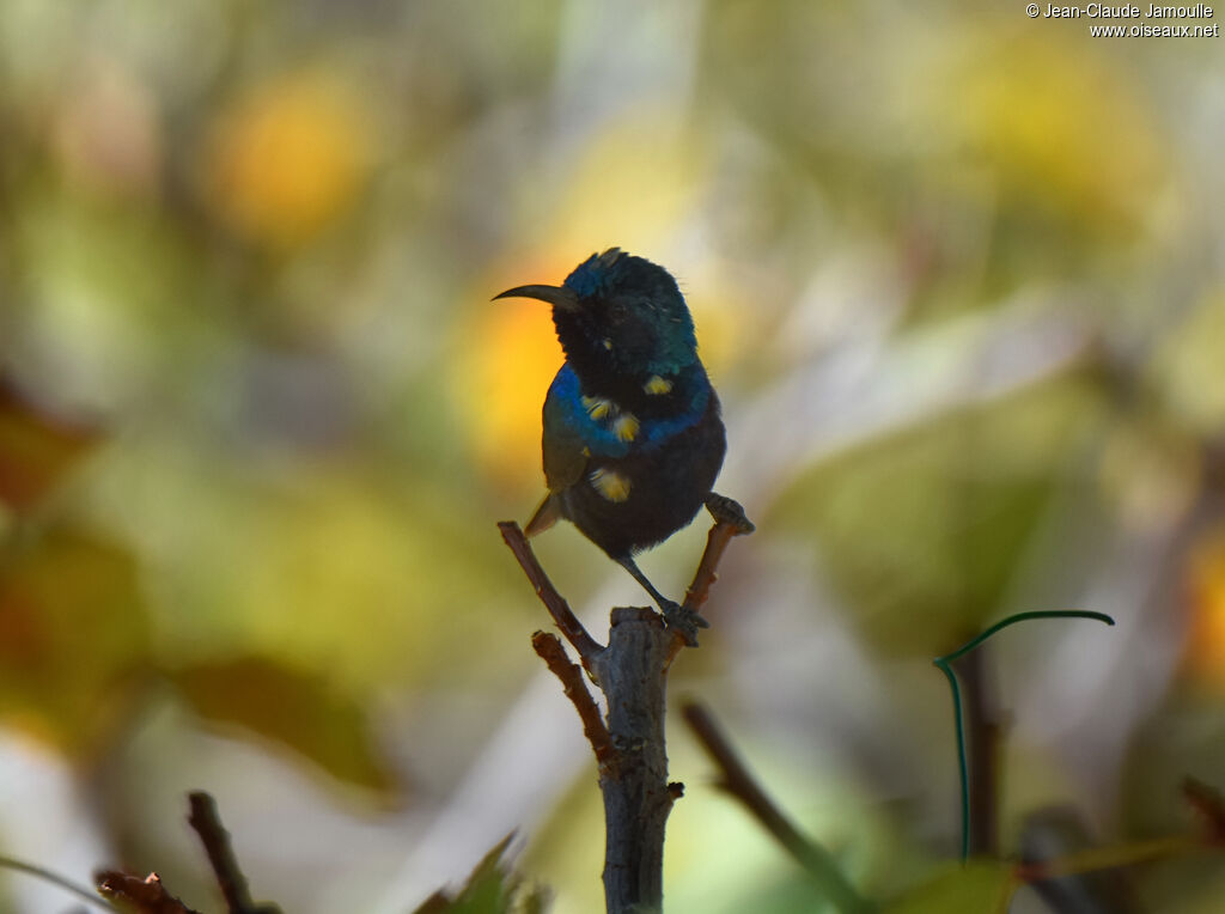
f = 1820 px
Find the real distance, not the image one, between the green wire @ (957, 700) and the bare branch @ (712, 556). A rough figure will do. Reply in plain English.
Answer: The estimated distance from the bare branch @ (712, 556) to the green wire @ (957, 700) is 2 in.
I want to know how far the bare branch @ (712, 556) is from the camera. A rough figure will do. Reply in plain English.
Answer: In this image, the depth of the bare branch @ (712, 556) is roughly 14 in.
